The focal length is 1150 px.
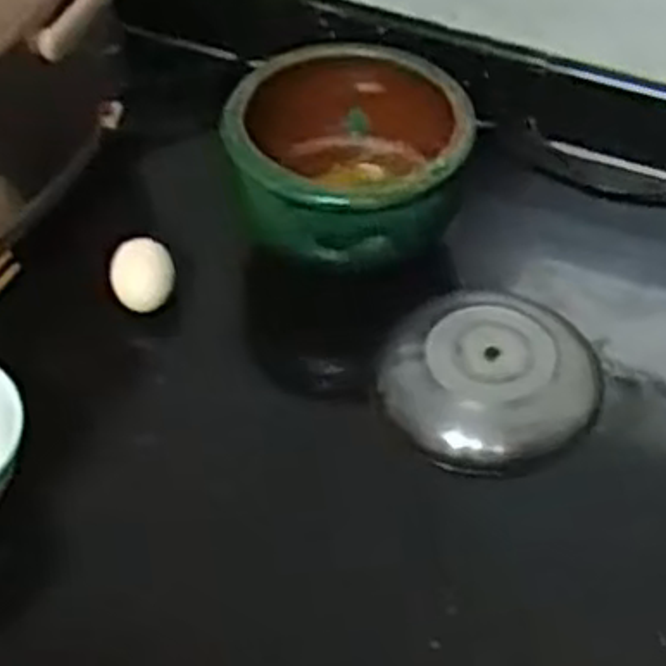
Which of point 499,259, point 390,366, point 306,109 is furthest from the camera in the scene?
point 499,259

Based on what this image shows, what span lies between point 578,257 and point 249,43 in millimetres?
322

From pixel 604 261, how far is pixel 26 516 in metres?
0.48

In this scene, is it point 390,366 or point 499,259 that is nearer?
point 390,366

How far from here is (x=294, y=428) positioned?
76.4 centimetres

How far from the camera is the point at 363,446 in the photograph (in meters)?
0.74

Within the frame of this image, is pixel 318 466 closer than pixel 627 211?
Yes

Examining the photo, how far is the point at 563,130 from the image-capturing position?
2.971ft

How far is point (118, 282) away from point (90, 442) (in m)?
0.11

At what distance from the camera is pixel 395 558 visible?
0.68 metres

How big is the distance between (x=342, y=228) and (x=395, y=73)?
0.475ft

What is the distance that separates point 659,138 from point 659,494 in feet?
1.07

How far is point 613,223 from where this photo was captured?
90.8 cm

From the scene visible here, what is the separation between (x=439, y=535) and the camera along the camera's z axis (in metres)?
0.68

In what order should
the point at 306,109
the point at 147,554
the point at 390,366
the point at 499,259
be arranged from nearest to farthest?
the point at 147,554 < the point at 390,366 < the point at 306,109 < the point at 499,259

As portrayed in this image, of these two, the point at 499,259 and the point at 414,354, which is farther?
the point at 499,259

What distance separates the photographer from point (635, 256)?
91.3 cm

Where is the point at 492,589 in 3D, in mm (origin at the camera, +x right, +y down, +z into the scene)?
(90, 146, 641)

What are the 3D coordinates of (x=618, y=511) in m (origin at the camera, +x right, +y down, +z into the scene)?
(0.171, 0.107, 0.671)

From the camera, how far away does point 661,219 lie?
0.90 meters

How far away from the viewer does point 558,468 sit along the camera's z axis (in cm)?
70.1

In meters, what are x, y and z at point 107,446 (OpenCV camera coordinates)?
(-0.142, 0.073, 0.756)

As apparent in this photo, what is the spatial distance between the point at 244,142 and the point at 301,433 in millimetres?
188
